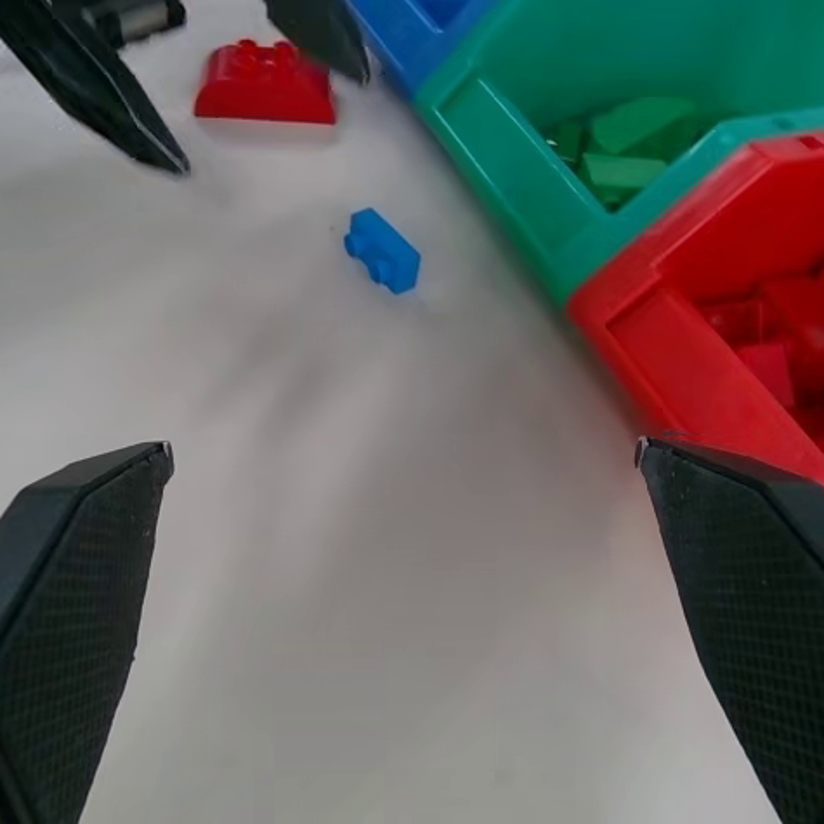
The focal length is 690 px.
Were the small blue block @ (375, 243) swapped with the green brick @ (646, 129), would the small blue block @ (375, 243) move toward the left side of the frame? No
Rotate this picture by 180°. Which side is the green brick @ (646, 129) on relative to the red block @ (252, 82), right or left? Left
A puck slides from the red block @ (252, 82) horizontally toward the right border of the image. Will it go over the image's central vertical line? Yes
